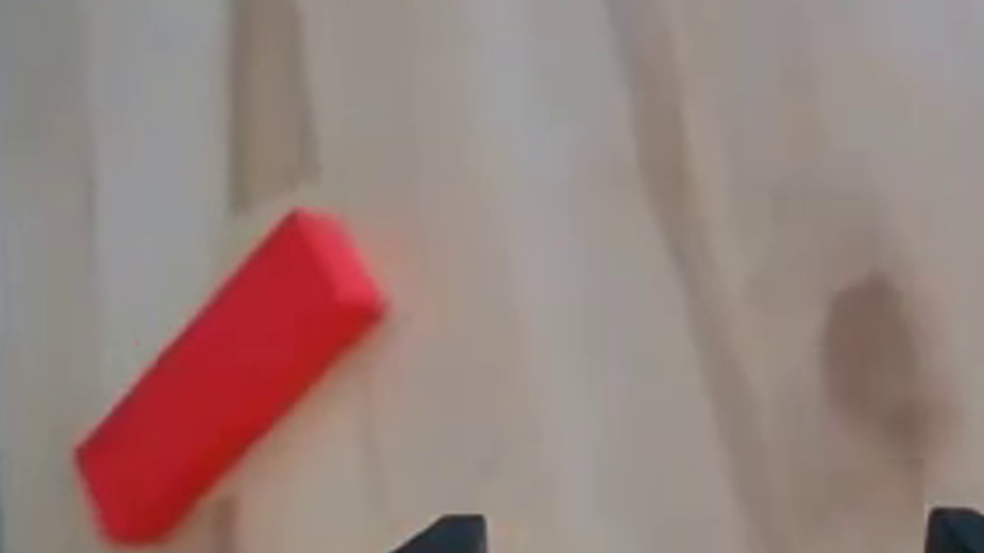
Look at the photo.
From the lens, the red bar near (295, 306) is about 251 mm away.
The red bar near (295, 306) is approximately 31 mm in width.
